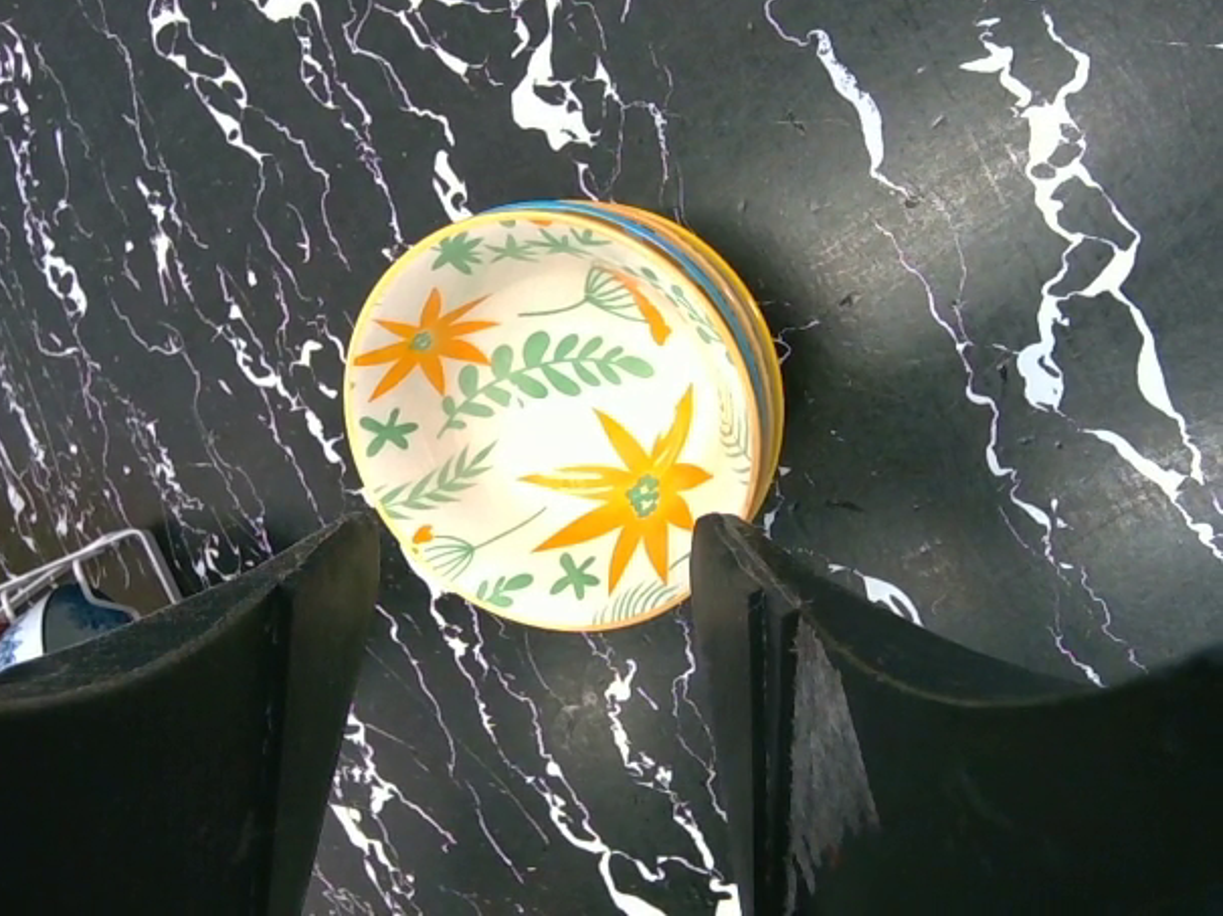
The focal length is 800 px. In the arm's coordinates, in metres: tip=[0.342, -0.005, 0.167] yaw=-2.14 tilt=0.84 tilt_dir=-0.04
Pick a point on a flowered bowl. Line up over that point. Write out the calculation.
Flowered bowl: at (550, 395)
Where the gripper would land: (700, 445)
Error right in the picture ≈ -0.054 m
Error up in the picture ≈ 0.010 m
Picture right, in the arm's axes = (cos(yaw), sin(yaw)) = (cos(-2.14), sin(-2.14)) = (-0.539, -0.842)
Picture up, in the arm's axes = (-sin(yaw), cos(yaw)) = (0.842, -0.539)
Move = error right * picture right + error up * picture up = -0.054 * (-0.539, -0.842) + 0.010 * (0.842, -0.539) = (0.038, 0.040) m
New position = tip + move = (0.342, -0.005) + (0.038, 0.040) = (0.380, 0.035) m
Length of the move = sqrt(0.038^2 + 0.040^2) = 0.055 m
Lined up before the move (within 0.02 m)? 0.055 >= 0.02, so no
